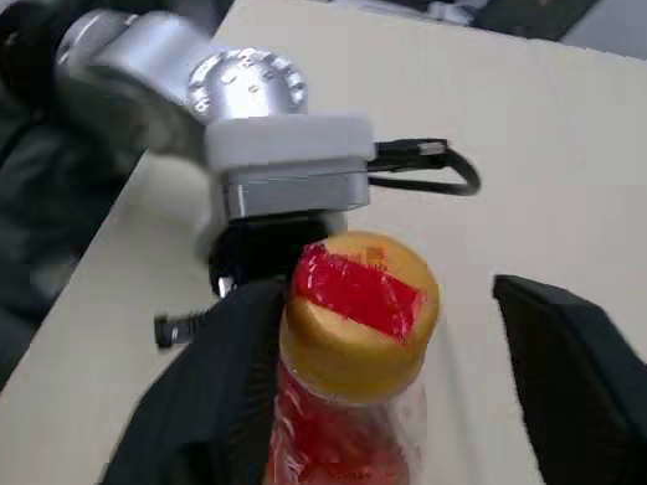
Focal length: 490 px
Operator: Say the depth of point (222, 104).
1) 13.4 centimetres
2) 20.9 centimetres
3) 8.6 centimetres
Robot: 2
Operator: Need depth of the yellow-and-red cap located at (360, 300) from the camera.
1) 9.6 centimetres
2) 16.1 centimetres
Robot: 1
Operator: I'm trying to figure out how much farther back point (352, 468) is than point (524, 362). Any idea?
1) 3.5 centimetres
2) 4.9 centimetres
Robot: 1
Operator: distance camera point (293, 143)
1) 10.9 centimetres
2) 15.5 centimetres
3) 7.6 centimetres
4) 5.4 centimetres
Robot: 2
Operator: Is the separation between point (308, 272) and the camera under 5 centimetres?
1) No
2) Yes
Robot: 1
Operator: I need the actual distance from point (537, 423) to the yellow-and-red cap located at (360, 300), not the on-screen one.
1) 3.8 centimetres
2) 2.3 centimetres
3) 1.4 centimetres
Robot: 1
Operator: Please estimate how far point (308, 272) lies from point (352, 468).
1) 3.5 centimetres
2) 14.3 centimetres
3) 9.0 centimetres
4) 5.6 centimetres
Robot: 4
